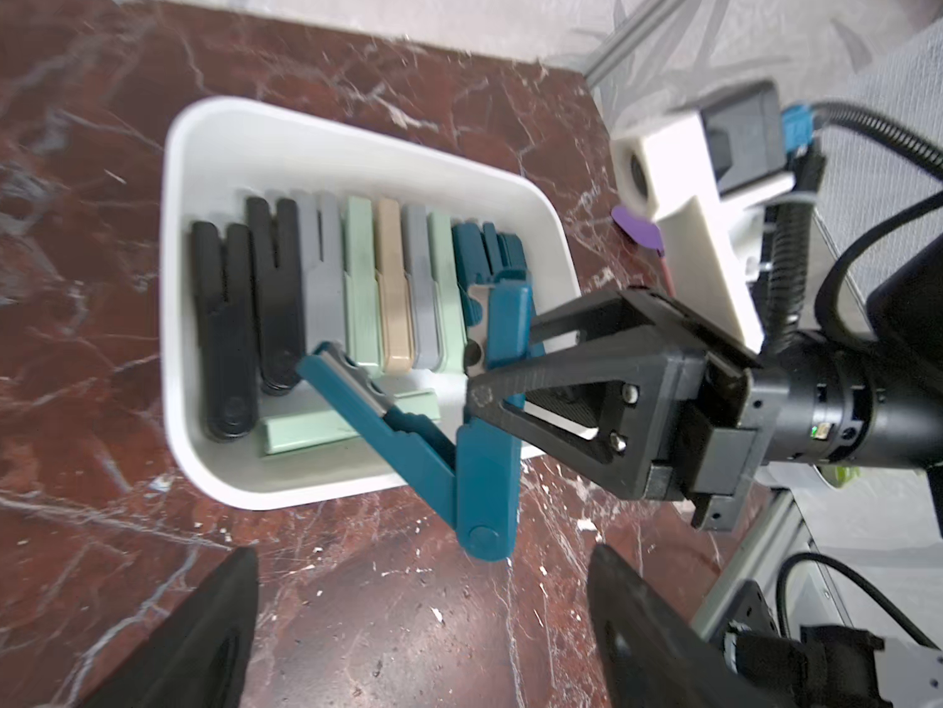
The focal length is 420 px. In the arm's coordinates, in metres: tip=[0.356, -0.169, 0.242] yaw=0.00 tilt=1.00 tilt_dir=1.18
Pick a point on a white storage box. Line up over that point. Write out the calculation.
White storage box: pixel (243, 146)
Where the gripper would land: (246, 543)
Gap right in the image ≈ -0.051 m
Gap up in the image ≈ 0.251 m
Image right, in the arm's axes = (cos(yaw), sin(yaw)) = (cos(0.00), sin(0.00)) = (1.000, 0.000)
Image up, in the arm's axes = (-sin(yaw), cos(yaw)) = (0.000, 1.000)
Move = gap right × image right + gap up × image up = -0.051 × (1.000, 0.000) + 0.251 × (0.000, 1.000) = (-0.051, 0.251) m
Goal = tip + move = (0.356, -0.169) + (-0.051, 0.251) = (0.305, 0.082) m
Distance to move = √((-0.051)² + 0.251²) = 0.256 m
Lined up to begin with (within 0.02 m)? 0.256 ≥ 0.02, so no
